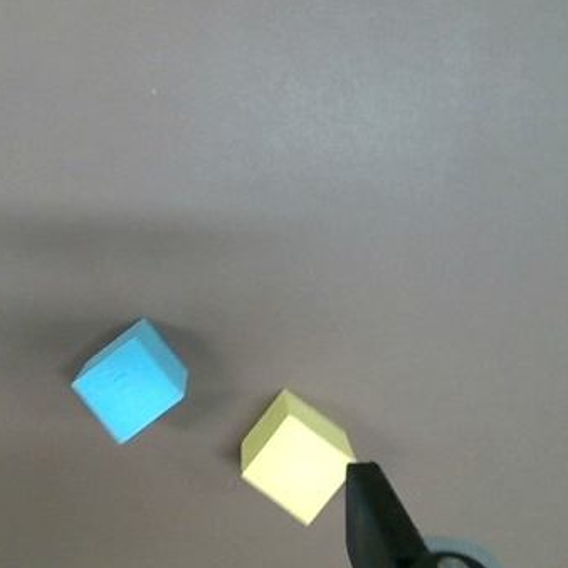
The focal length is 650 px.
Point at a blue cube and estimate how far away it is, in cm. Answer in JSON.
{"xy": [128, 378], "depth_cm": 47.7}
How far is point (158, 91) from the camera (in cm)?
50.6
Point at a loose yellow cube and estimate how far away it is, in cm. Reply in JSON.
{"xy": [294, 454], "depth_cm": 47.5}
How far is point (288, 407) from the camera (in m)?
0.494
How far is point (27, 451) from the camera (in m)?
0.549
